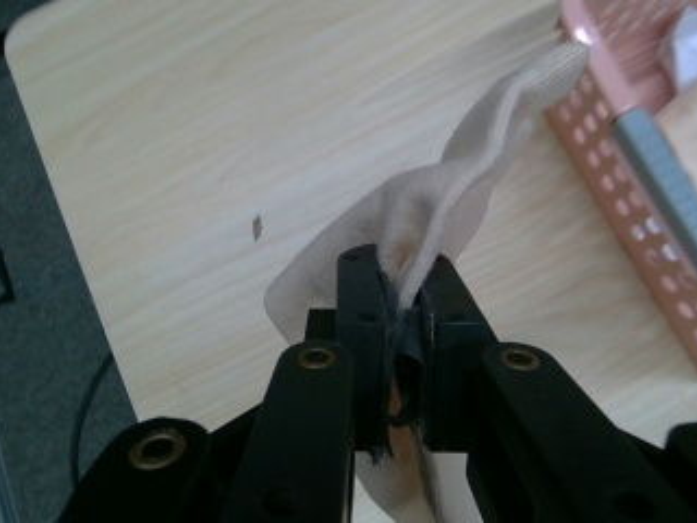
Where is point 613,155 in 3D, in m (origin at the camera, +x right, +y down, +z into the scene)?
(0.131, -0.053, 0.233)

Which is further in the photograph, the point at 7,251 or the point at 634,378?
the point at 7,251

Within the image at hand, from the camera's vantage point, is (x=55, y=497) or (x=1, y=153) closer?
(x=55, y=497)

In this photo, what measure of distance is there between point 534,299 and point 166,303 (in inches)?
8.52

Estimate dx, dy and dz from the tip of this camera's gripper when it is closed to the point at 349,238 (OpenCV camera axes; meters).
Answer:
(-0.009, -0.014, 0.027)

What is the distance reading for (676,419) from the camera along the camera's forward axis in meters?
0.249

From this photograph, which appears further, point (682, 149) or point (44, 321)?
point (44, 321)

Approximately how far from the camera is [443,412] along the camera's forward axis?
0.267 ft

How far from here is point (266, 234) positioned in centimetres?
28.8

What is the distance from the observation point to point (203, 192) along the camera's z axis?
0.297 meters

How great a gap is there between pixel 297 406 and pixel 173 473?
17mm

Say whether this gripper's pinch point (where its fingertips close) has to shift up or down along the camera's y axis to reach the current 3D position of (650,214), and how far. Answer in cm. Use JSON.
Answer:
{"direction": "up", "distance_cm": 3.0}

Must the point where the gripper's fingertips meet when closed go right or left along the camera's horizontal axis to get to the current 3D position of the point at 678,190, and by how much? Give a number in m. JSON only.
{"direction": "right", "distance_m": 0.122}

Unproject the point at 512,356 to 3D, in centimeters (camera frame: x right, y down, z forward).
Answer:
(2.6, 1.5, 7.6)

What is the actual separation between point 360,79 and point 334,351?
0.260 meters

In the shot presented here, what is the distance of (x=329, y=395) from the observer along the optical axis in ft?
0.214

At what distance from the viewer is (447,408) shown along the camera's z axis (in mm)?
81

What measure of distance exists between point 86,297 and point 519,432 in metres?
1.072

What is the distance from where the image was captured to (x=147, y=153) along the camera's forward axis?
305mm

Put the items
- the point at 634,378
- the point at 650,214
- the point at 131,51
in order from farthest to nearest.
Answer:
the point at 131,51, the point at 634,378, the point at 650,214

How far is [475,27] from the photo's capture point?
29.9cm

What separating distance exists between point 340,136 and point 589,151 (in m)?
0.142

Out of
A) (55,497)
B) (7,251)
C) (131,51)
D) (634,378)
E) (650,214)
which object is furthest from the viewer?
(7,251)

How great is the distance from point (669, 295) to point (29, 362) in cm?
110.6

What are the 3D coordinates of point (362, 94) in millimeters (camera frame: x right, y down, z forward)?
(9, -105, 298)

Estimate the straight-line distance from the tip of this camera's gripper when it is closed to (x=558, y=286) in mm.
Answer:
188

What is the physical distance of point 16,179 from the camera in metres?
1.037
